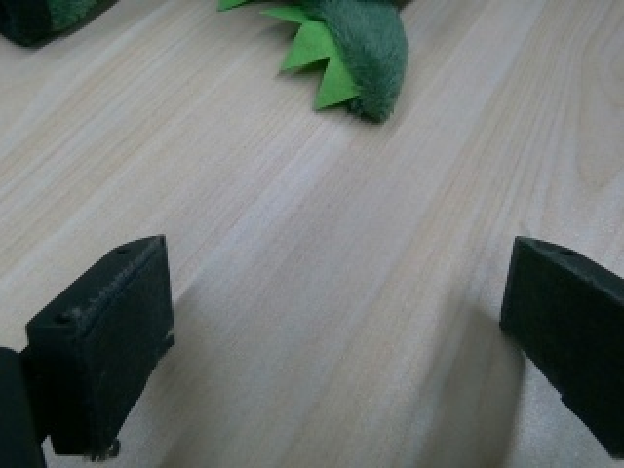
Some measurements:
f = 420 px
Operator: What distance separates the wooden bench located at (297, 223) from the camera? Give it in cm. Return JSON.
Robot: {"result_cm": 11.7}
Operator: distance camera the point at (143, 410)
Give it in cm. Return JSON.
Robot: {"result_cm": 9.3}
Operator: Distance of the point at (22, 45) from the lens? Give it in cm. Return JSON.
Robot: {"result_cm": 14.7}
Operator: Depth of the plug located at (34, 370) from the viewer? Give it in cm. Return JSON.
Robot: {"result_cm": null}
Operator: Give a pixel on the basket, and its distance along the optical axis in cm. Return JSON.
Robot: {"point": null, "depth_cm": null}
